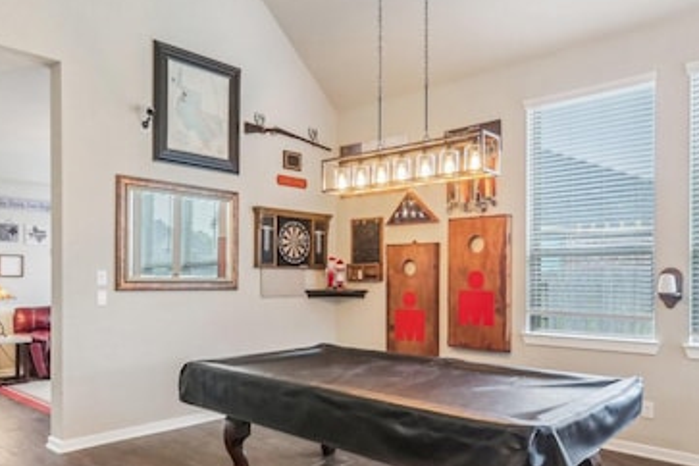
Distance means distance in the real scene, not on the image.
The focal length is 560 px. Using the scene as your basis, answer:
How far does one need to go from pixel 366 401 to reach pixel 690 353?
270 centimetres

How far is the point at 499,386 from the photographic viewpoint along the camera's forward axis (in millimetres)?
2889

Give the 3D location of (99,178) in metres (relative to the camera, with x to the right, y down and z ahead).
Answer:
(-1.92, -0.41, 4.41)

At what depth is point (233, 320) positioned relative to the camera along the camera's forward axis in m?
5.23

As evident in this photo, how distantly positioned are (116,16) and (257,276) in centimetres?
247

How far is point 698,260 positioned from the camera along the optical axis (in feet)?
12.5

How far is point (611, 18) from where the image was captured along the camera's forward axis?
4.20 metres

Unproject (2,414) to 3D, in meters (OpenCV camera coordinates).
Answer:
(-3.22, 1.71, 5.20)

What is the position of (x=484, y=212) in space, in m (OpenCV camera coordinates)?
(1.22, -0.17, 4.96)

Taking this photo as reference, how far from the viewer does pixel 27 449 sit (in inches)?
162

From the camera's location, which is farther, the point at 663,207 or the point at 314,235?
the point at 314,235

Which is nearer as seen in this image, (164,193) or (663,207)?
(663,207)

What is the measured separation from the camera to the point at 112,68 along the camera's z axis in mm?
4543

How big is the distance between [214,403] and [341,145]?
379 cm

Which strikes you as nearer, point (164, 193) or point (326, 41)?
point (164, 193)

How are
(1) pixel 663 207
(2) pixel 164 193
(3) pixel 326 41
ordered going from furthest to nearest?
(3) pixel 326 41 > (2) pixel 164 193 > (1) pixel 663 207

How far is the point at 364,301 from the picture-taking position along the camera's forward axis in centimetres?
592

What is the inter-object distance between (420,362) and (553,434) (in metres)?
1.67

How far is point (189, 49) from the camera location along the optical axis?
5034mm

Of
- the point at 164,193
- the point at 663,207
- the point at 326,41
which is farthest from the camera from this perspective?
the point at 326,41

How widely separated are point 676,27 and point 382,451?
3.68 m

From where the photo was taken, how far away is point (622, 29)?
13.9ft

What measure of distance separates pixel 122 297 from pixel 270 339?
5.09ft
